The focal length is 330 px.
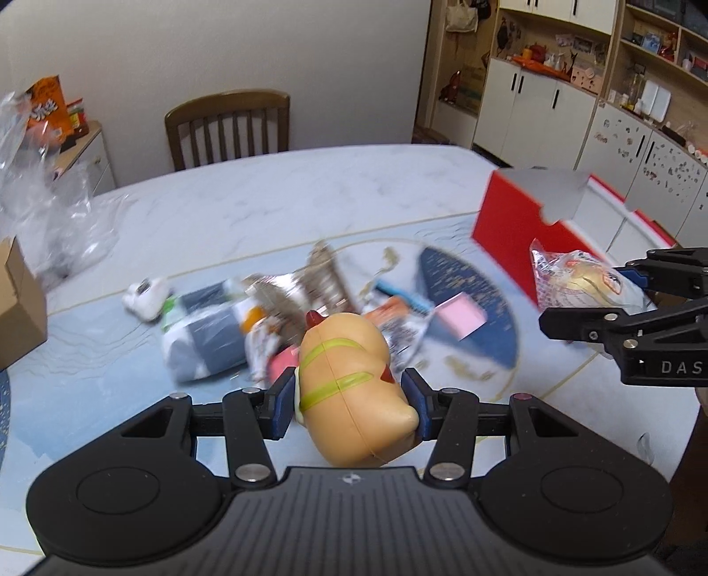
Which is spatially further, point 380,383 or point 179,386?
point 179,386

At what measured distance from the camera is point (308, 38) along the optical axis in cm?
91.7

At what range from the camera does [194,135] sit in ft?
3.25

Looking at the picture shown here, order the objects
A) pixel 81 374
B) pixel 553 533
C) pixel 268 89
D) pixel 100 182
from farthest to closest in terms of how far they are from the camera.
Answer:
pixel 268 89, pixel 100 182, pixel 81 374, pixel 553 533

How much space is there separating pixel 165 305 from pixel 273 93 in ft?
3.32

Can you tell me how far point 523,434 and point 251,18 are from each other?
1261mm

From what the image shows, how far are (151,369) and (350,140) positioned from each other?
1273 mm

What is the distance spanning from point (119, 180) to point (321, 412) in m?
1.31

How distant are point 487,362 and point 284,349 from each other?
0.19 meters

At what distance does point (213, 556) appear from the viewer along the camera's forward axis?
36mm

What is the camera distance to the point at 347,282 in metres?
0.36

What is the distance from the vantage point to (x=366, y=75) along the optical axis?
3.628 ft

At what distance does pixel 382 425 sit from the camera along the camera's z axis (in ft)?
0.35

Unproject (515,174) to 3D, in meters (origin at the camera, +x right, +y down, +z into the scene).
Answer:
(0.223, -0.164, 0.388)

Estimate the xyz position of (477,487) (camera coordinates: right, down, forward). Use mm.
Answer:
(25, 38, 55)

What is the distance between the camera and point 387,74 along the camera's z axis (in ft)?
3.71

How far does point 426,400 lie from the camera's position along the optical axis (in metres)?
0.11

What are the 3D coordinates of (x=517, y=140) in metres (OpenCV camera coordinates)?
(1.239, -1.153, 2.043)

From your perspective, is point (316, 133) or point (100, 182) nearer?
point (100, 182)

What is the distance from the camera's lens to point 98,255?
365 millimetres

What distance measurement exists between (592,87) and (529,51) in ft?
2.15

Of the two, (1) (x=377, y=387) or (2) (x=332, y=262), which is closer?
(1) (x=377, y=387)

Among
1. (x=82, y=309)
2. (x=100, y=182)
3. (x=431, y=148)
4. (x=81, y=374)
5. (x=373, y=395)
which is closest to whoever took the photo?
(x=373, y=395)
